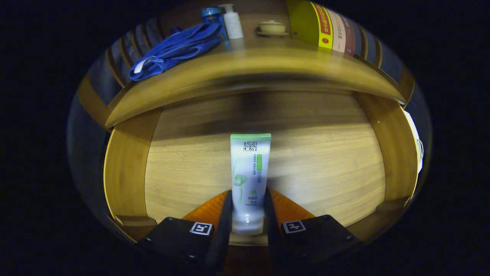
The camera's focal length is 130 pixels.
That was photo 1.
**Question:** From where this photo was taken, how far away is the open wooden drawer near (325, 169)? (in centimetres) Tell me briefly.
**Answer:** Depth: 16.1 centimetres.

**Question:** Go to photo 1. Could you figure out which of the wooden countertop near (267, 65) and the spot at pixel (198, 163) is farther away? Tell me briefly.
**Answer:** That's the spot at pixel (198, 163).

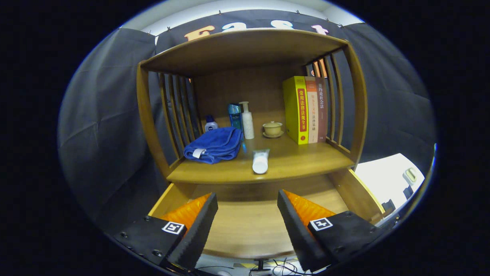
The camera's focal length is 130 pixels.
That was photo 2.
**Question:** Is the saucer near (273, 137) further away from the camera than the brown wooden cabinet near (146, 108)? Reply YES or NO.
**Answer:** YES

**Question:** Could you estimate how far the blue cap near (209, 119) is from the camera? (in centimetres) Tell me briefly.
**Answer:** Around 58.3 centimetres.

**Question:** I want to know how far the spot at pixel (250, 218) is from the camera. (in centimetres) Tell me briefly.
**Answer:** The camera is 29.7 centimetres from the spot at pixel (250, 218).

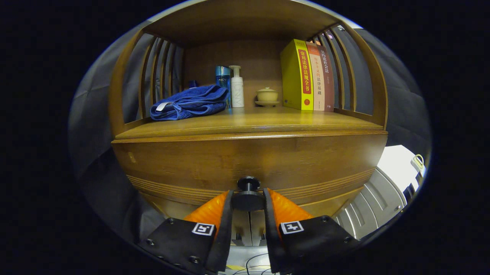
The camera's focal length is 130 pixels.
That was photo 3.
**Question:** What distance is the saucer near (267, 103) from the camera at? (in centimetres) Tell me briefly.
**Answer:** Looks like 39.5 centimetres.

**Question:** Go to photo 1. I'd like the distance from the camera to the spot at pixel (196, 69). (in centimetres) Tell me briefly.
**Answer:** 10.6 centimetres from the camera.

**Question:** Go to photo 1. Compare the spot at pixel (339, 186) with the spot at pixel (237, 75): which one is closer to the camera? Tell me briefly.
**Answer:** The spot at pixel (237, 75), it seems.

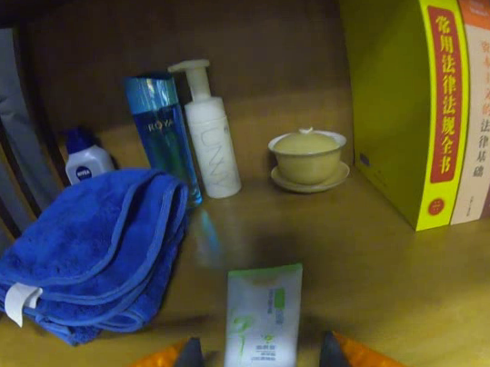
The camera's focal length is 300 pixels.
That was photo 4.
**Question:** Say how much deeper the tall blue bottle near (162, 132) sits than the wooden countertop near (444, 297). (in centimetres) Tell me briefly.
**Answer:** It's 14.7 centimetres farther away.

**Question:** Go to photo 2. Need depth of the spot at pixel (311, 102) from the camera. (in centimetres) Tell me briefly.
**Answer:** It's about 39.7 centimetres away.

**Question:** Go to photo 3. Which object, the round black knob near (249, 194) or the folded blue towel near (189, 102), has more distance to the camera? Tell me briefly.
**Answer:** The folded blue towel is deeper.

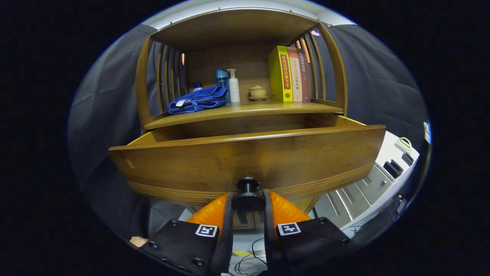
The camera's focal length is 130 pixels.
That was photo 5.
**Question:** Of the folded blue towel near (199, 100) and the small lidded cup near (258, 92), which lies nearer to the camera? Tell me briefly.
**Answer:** The folded blue towel is nearer.

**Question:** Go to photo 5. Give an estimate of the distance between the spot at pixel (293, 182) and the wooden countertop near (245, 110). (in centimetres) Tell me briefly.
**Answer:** Roughly 18.5 centimetres in a straight line.

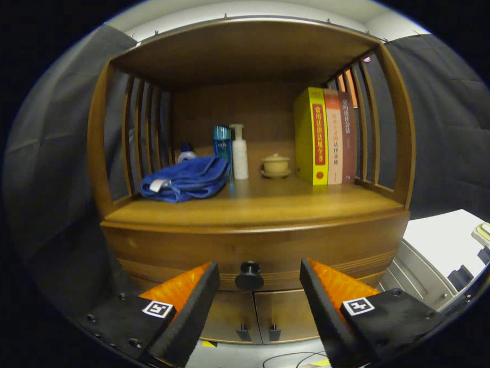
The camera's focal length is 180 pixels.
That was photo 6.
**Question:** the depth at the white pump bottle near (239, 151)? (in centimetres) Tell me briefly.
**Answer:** It's 52.8 centimetres away.

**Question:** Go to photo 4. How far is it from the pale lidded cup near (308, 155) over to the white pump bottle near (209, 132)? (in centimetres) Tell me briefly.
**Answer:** About 11.2 centimetres.

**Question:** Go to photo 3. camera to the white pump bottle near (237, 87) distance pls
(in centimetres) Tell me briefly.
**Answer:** 40.5 centimetres.

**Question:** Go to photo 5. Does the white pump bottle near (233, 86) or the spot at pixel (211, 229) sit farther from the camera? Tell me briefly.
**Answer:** the white pump bottle near (233, 86)

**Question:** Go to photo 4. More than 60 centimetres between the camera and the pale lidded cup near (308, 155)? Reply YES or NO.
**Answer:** NO

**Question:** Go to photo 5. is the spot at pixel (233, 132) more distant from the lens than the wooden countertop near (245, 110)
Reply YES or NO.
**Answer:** YES

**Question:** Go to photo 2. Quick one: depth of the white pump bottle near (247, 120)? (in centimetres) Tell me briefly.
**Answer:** Depth: 56.2 centimetres.

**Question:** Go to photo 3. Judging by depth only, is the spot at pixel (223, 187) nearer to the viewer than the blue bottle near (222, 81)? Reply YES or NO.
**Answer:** YES

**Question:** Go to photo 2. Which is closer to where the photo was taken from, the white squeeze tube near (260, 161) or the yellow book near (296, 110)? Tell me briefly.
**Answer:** The white squeeze tube is nearer.

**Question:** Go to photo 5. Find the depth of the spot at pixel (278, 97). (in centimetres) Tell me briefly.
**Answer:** It's 47.3 centimetres away.

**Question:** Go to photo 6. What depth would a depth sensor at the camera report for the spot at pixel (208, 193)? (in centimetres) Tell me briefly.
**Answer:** It's 34.6 centimetres away.

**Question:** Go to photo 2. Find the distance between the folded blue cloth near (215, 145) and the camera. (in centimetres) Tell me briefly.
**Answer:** The camera is 40.6 centimetres from the folded blue cloth near (215, 145).

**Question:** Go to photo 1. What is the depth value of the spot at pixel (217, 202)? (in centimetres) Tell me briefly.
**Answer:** Around 11.5 centimetres.

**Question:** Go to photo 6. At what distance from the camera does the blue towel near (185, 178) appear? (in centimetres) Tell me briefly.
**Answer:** It's 35.3 centimetres away.

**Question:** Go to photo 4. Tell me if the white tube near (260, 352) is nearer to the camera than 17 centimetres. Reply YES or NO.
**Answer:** YES

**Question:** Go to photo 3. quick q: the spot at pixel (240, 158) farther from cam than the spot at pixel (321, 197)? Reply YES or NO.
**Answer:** NO

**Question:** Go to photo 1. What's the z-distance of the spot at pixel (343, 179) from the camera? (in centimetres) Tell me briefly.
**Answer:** I'd estimate 14.7 centimetres.

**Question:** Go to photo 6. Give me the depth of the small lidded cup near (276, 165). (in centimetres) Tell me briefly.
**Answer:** The depth is 49.1 centimetres.

